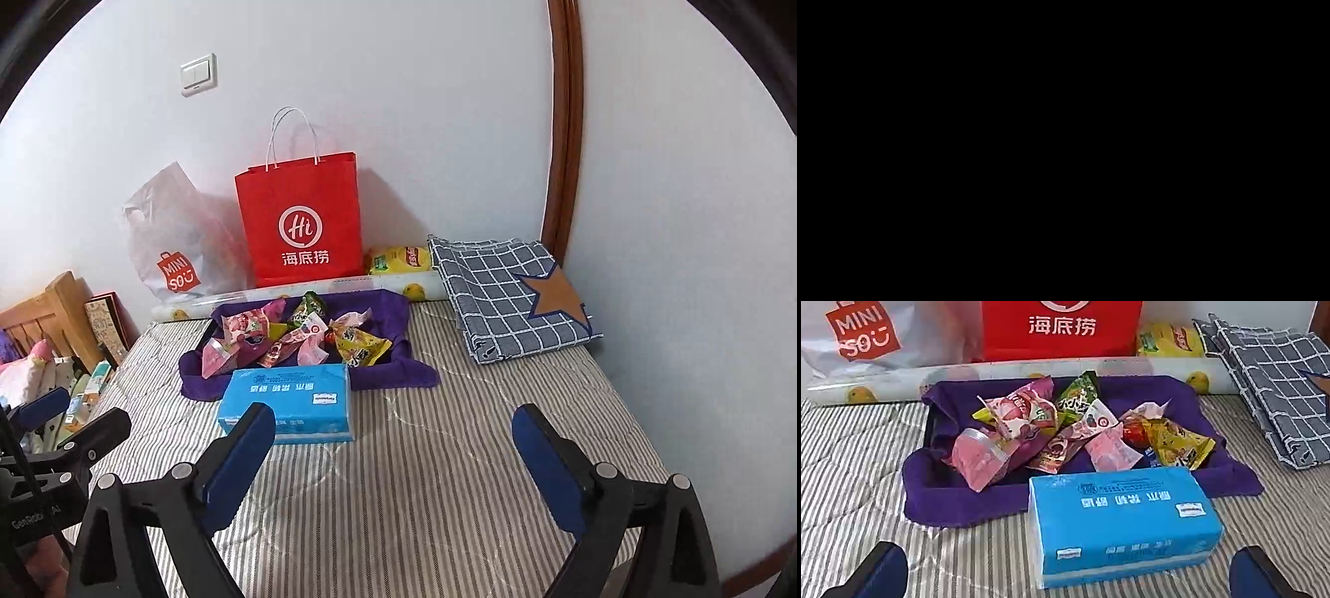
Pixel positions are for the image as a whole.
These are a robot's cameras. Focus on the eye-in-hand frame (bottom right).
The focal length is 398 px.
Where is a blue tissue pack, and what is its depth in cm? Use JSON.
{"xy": [1123, 526], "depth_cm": 30.6}
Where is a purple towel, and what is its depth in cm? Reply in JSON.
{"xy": [945, 500], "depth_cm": 34.9}
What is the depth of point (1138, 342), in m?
0.625
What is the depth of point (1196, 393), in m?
0.595
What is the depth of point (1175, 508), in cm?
32.4
